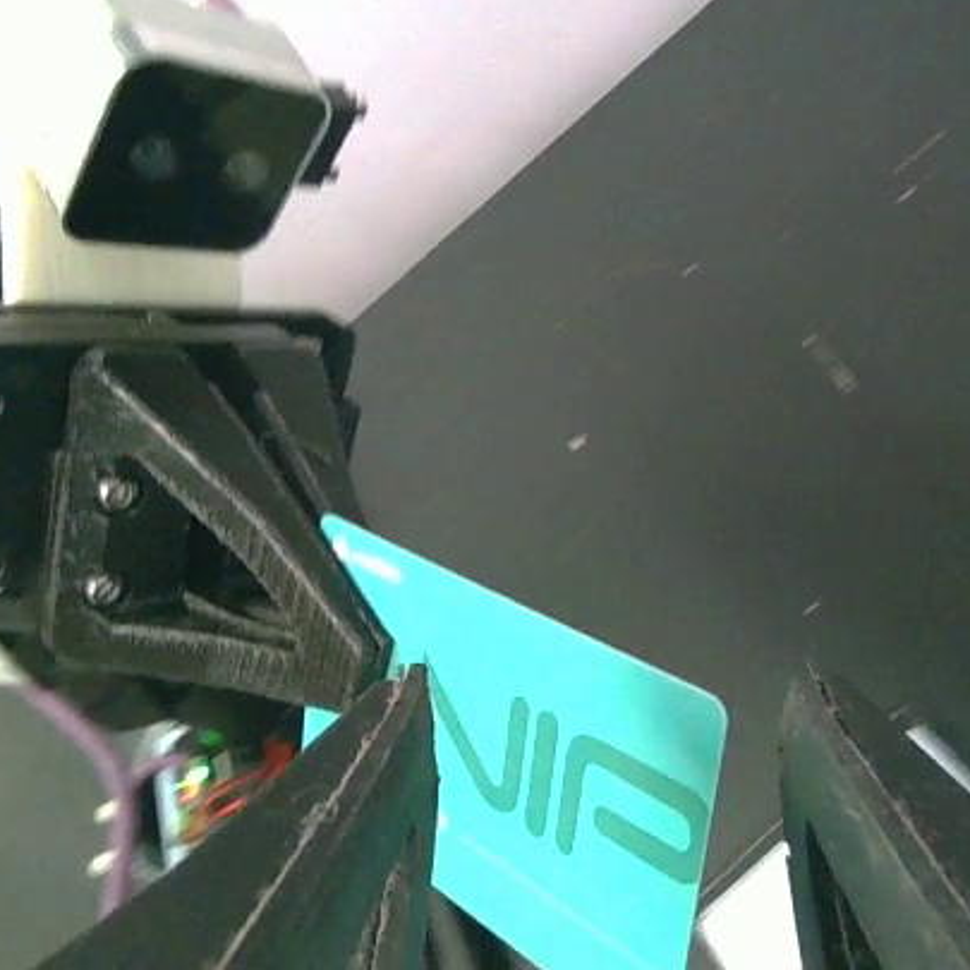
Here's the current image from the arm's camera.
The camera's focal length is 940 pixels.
| required gripper move to reach the thin teal-green plastic card | left: 0 cm, down: 3 cm, forward: 3 cm |
